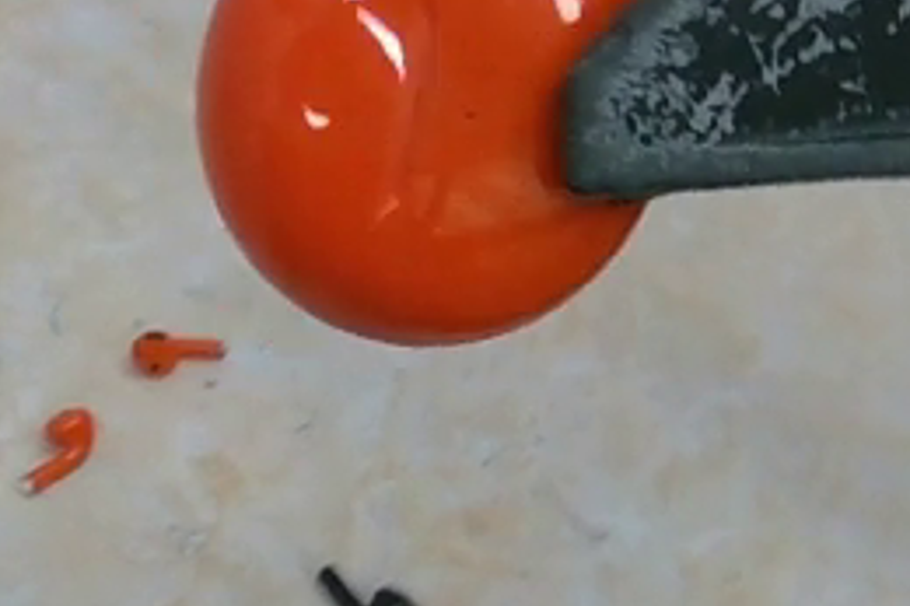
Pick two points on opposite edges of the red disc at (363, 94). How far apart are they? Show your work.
Actual size ≈ 3.5 cm
Opposite edges: (197, 92), (558, 98)
Size in pixels = √((558 − 197)² + (98 − 92)²) = 361 px
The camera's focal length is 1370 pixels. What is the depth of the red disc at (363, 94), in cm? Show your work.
Depth = focal length × actual size / size in pixels = 1370 × 3.5 / 361 = 13.3 cm
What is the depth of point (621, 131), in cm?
12.9
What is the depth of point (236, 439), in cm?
43.6
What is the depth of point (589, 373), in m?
0.47
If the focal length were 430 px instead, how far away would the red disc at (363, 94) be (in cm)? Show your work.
Depth = focal length × actual size / size in pixels = 430 × 3.5 / 361 = 4.2 cm
